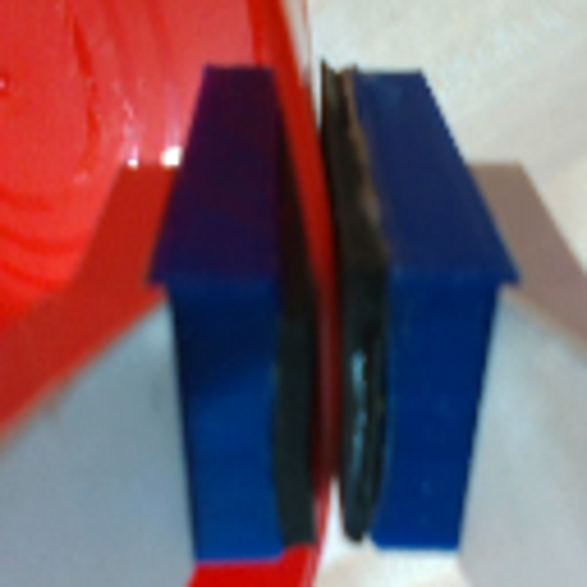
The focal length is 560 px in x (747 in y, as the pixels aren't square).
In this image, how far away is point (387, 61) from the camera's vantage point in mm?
168

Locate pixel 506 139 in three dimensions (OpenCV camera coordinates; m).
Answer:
(0.068, -0.036, 0.181)

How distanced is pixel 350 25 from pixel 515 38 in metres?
0.049

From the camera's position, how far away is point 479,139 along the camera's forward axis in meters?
0.181

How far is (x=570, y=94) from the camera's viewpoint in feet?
0.578

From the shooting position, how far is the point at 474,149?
18.2 centimetres

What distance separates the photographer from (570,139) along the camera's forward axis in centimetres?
18.3

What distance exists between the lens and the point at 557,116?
17.9 cm

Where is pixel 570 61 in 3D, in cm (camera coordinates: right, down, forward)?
(8.3, -5.2, 17.2)

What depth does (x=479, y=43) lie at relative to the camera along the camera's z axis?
0.168 meters

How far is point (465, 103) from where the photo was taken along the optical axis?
0.175 metres

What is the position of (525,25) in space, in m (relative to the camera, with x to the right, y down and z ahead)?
(0.067, -0.058, 0.167)

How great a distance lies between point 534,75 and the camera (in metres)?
0.173

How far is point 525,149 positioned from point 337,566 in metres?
0.165
